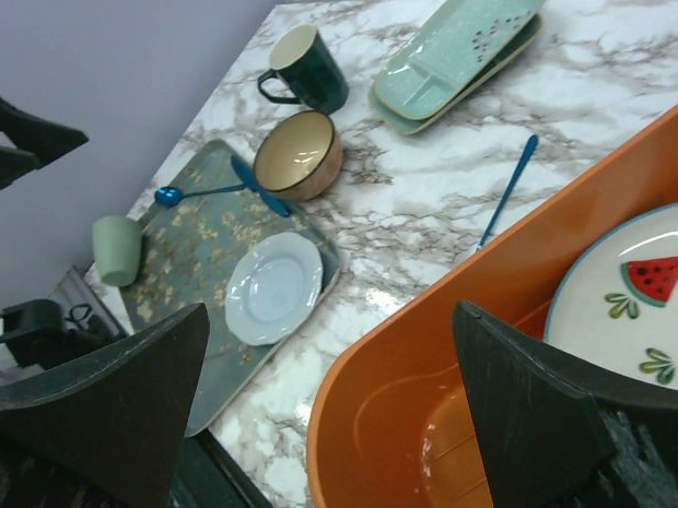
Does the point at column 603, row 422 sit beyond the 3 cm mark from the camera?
yes

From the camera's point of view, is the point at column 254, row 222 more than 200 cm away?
no

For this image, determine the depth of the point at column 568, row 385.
about 7.5 cm

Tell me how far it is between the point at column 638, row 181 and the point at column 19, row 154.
about 49.0 cm

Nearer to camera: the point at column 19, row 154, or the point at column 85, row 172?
the point at column 19, row 154

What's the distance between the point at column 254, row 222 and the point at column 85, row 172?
about 43.5 cm

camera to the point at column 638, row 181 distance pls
about 26.0 cm

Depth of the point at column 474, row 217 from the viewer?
about 45.9 cm

